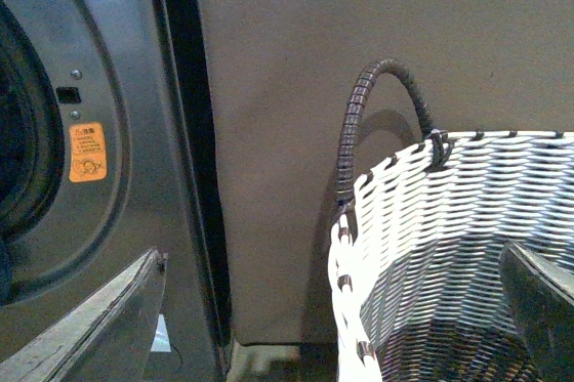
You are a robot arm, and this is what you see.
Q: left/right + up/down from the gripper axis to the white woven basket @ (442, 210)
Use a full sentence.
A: The sideways and vertical offset from the gripper's axis to the white woven basket @ (442, 210) is 0.115 m right and 0.127 m down.
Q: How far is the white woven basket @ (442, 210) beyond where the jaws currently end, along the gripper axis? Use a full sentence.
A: In the pointing direction, the distance still to close between the jaws and the white woven basket @ (442, 210) is 0.188 m.
